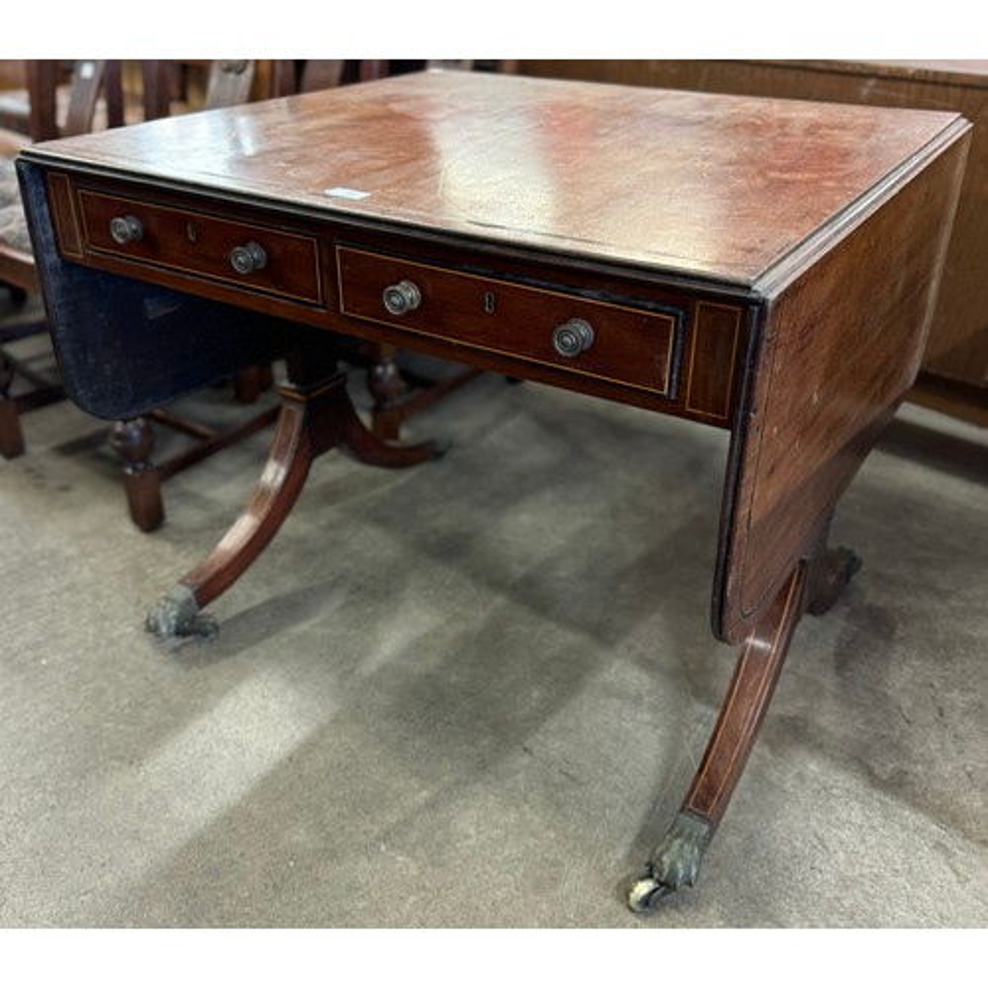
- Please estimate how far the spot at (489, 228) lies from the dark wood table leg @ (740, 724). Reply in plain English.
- My estimate is 0.62 m.
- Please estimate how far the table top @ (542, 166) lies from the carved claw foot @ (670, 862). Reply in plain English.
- My estimate is 0.74 m.
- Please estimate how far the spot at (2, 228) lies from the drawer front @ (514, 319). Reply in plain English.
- My estimate is 1.06 m.
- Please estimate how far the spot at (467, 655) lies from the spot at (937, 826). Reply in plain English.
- My estimate is 0.61 m.
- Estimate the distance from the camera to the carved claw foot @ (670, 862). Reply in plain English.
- I'd say 1.69 m.
